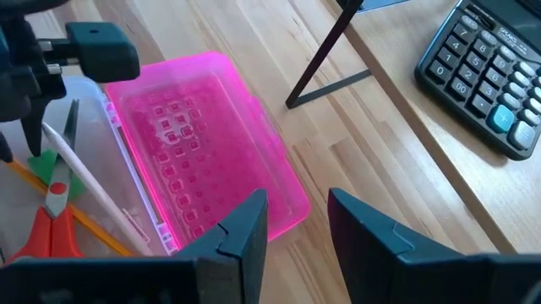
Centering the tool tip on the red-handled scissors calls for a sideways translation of 0.19m left.
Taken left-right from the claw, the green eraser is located 0.22m left.
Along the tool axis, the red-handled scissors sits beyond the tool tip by 0.08m.
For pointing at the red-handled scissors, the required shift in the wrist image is down.
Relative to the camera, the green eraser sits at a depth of 0.24m.
